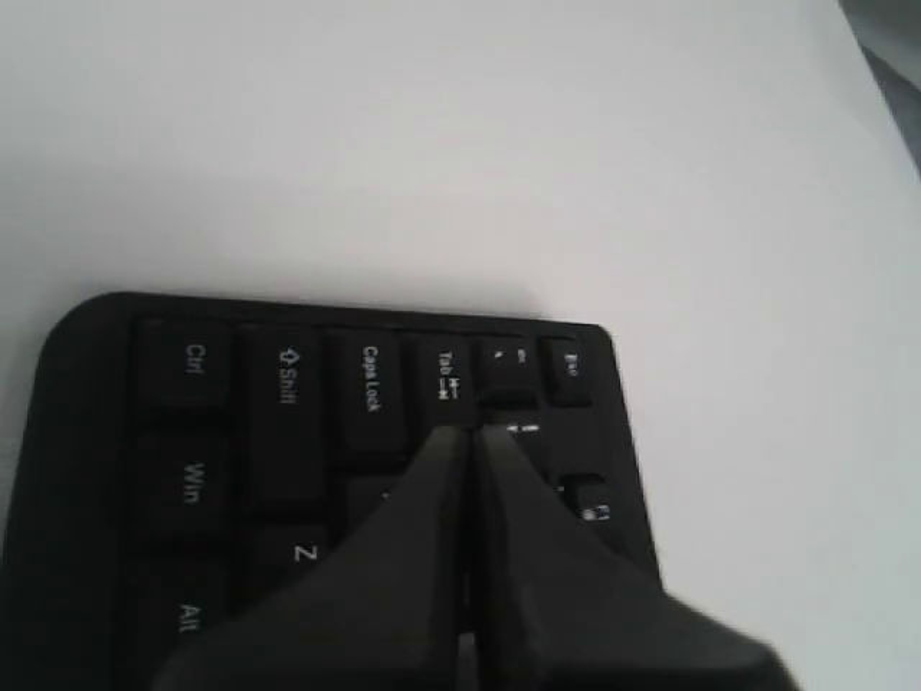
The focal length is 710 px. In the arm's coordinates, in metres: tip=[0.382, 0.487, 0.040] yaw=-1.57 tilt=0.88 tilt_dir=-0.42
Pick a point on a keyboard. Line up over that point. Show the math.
Keyboard: pixel (212, 442)
Where the gripper would land: (354, 548)
Error right in the picture: about -0.037 m
Error up in the picture: about 0.016 m
Picture right, in the arm's axes = (cos(yaw), sin(yaw)) = (cos(-1.57), sin(-1.57)) = (0.001, -1.000)
Picture up, in the arm's axes = (-sin(yaw), cos(yaw)) = (1.000, 0.001)
Move = error right * picture right + error up * picture up = -0.037 * (0.001, -1.000) + 0.016 * (1.000, 0.001) = (0.016, 0.037) m
New position = tip + move = (0.382, 0.487) + (0.016, 0.037) = (0.398, 0.524) m
Distance to move = sqrt(0.016^2 + 0.037^2) = 0.040 m
Lined up already (within 0.02 m)? 0.040 >= 0.02, so no
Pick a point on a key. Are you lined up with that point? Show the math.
Key: pixel (183, 356)
Where the gripper would land: (354, 548)
Error right in the picture: about -0.045 m
Error up in the picture: about 0.033 m
Picture right, in the arm's axes = (cos(yaw), sin(yaw)) = (cos(-1.57), sin(-1.57)) = (0.001, -1.000)
Picture up, in the arm's axes = (-sin(yaw), cos(yaw)) = (1.000, 0.001)
Move = error right * picture right + error up * picture up = -0.045 * (0.001, -1.000) + 0.033 * (1.000, 0.001) = (0.033, 0.045) m
New position = tip + move = (0.382, 0.487) + (0.033, 0.045) = (0.415, 0.532) m
Distance to move = sqrt(0.033^2 + 0.045^2) = 0.056 m
Lined up (within 0.02 m)? 0.056 >= 0.02, so no
